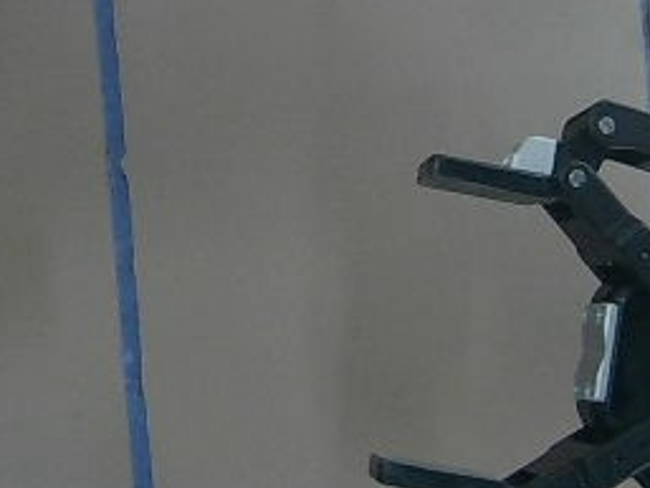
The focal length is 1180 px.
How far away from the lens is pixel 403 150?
1.987 ft

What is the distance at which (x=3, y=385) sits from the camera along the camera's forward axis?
18.13 inches

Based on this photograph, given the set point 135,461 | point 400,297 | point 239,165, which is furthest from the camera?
point 400,297

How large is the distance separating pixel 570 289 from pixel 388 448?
165 mm

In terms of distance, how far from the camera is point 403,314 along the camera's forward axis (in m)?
0.608

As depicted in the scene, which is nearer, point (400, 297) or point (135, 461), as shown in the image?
point (135, 461)

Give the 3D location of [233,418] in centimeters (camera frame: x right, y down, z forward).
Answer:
(-4.1, 7.9, 53.6)

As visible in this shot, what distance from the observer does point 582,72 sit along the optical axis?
703 millimetres

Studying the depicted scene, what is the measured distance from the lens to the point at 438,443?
2.056 feet

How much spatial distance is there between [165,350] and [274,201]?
0.089 meters

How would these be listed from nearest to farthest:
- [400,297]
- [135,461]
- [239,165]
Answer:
[135,461], [239,165], [400,297]

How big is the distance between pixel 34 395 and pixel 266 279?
12.7 centimetres

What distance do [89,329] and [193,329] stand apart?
0.052 metres

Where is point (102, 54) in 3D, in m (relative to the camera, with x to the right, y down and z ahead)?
(-0.093, -0.080, 0.486)

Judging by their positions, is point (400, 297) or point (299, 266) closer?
point (299, 266)

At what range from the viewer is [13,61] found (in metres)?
0.459

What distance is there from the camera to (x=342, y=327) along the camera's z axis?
580 millimetres

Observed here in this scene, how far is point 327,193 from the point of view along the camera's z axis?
0.572 m

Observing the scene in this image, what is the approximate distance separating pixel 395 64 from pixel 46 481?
0.270 m

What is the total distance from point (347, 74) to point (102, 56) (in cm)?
14.0

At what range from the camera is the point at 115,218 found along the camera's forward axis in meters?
0.492

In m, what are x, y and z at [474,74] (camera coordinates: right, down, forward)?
(0.081, -0.092, 0.639)
